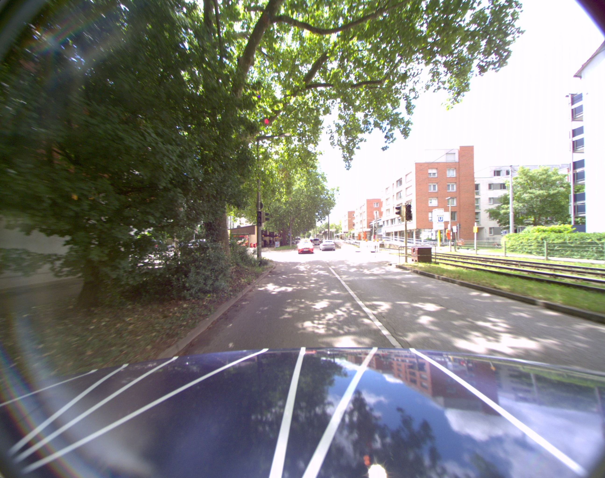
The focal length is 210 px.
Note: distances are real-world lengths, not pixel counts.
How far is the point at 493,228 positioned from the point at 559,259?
36.2 meters

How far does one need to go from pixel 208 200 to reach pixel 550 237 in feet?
66.0

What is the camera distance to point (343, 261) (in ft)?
47.1

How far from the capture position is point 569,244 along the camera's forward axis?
41.6ft

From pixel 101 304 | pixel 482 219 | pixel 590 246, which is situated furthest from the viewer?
pixel 482 219

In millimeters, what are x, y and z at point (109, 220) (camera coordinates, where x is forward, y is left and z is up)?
(3262, 2978, 315)

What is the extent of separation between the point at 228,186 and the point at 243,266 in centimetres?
516

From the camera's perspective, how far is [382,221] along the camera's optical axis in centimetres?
6150

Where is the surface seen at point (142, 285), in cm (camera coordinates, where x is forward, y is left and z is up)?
(465, 352, -97)

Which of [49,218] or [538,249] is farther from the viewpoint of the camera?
[538,249]

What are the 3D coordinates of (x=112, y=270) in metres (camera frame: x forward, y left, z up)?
(3.56, 3.21, -0.49)

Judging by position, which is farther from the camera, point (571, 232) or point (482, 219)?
point (482, 219)

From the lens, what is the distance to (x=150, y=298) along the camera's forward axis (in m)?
4.79

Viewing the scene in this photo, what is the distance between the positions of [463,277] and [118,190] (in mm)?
9680

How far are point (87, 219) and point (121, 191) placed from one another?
71 centimetres

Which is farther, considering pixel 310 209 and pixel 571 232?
pixel 310 209

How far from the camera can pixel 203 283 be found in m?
5.33

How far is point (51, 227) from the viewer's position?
8.80 ft

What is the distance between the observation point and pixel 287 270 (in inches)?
455

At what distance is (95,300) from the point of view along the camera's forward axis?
175 inches

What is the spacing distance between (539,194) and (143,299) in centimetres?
4608

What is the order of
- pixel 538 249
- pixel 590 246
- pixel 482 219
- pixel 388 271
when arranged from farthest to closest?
pixel 482 219
pixel 538 249
pixel 590 246
pixel 388 271

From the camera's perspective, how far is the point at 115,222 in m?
3.72
